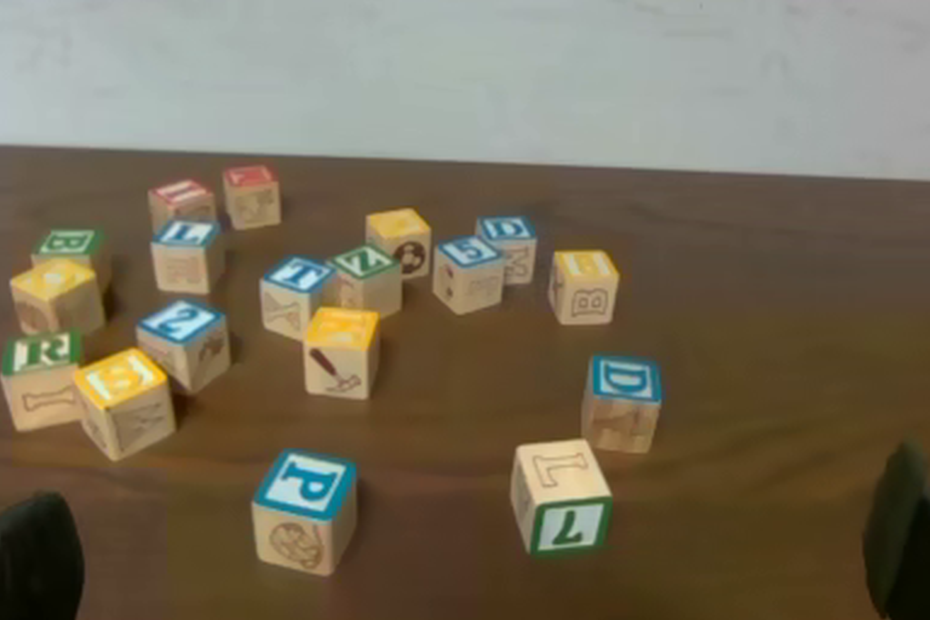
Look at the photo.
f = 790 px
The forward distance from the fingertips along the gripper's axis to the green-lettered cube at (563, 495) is 15.6 centimetres.
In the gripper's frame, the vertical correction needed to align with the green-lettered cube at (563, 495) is 11.9 centimetres down.
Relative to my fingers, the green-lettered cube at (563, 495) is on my right.
